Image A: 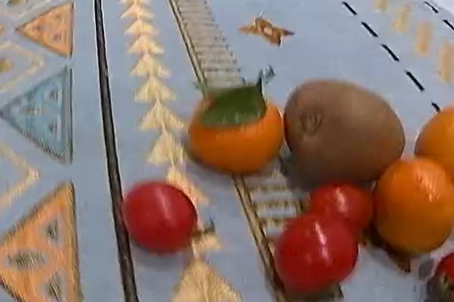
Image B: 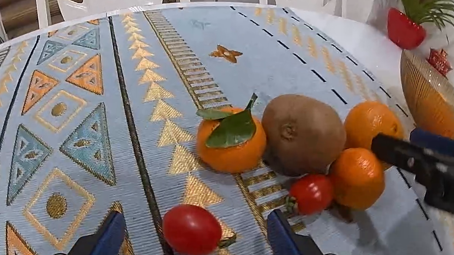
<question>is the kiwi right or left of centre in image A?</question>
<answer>right</answer>
